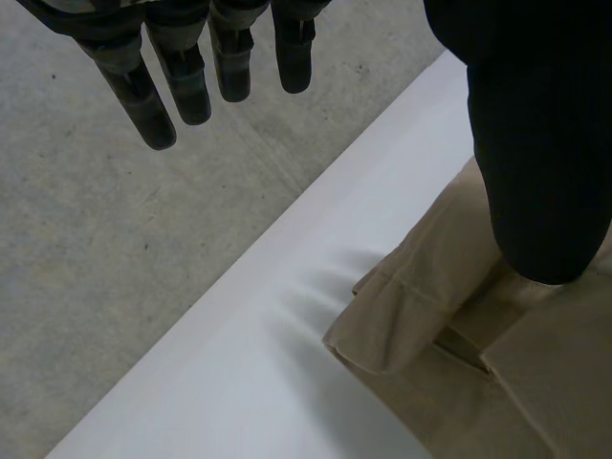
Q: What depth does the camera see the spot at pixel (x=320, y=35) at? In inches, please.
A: About 22.3 in.
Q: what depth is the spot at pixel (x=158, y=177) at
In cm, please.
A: About 49.5 cm.
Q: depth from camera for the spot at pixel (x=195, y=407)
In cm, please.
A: About 28.0 cm.
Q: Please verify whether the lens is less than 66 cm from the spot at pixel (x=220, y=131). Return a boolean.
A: True
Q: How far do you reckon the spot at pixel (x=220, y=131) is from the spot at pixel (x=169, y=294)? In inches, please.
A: About 9.2 in.
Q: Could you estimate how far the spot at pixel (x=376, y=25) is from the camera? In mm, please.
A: About 603 mm.
